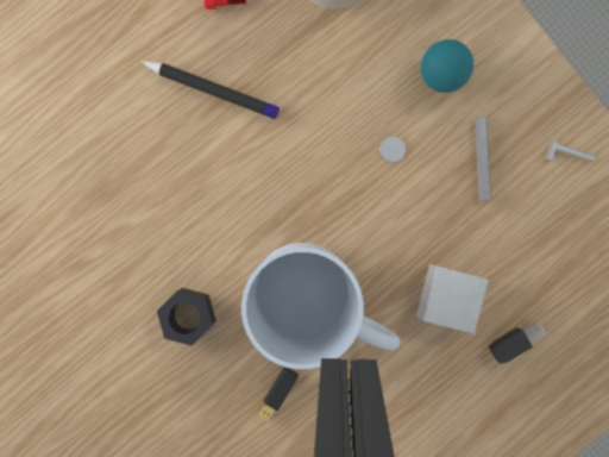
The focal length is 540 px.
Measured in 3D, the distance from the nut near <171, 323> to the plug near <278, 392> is ten centimetres.
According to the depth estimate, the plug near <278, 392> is forty-three centimetres from the camera.
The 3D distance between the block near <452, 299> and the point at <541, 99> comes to eighteen centimetres.
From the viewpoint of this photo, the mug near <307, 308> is forty-three centimetres away.
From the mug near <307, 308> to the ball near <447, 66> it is twenty-one centimetres.
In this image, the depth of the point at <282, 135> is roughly forty-four centimetres.
